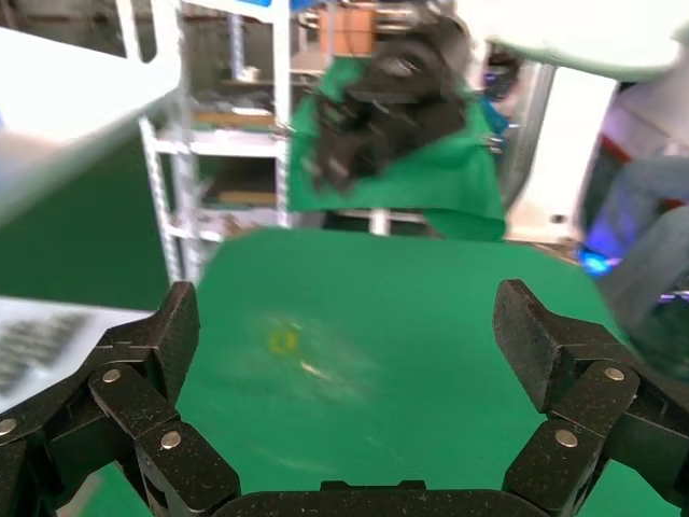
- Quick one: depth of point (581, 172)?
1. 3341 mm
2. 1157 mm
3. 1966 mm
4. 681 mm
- 3
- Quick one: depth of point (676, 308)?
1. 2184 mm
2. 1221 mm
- 1
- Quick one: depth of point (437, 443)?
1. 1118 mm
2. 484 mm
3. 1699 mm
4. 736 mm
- 2
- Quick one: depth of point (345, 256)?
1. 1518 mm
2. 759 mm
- 2
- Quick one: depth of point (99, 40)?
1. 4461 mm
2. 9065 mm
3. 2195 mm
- 1
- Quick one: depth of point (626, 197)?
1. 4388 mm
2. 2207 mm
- 2
